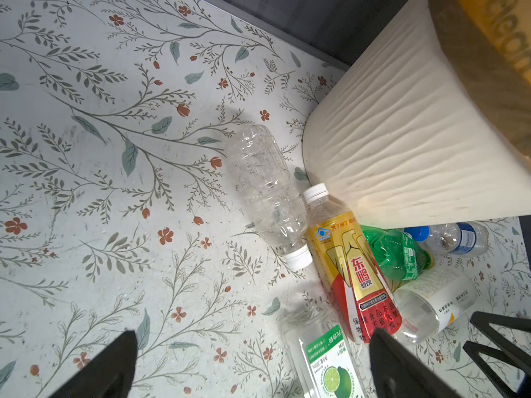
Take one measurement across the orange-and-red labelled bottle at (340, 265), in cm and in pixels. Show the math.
Physical size ≈ 6.7 cm
Edge pixels: (320, 275), (372, 251)
Size in the image = √((372 - 320)² + (275 - 251)²) = 57 px
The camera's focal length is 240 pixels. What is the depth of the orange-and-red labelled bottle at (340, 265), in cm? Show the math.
Depth = focal length × physical size / size in the image = 240 × 6.7 / 57 = 28.2 cm
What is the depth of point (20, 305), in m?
0.202
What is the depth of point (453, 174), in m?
0.200
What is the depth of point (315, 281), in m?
0.324
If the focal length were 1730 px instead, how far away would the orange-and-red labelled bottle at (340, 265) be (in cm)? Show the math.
Depth = focal length × physical size / size in the image = 1730 × 6.7 / 57 = 203.4 cm
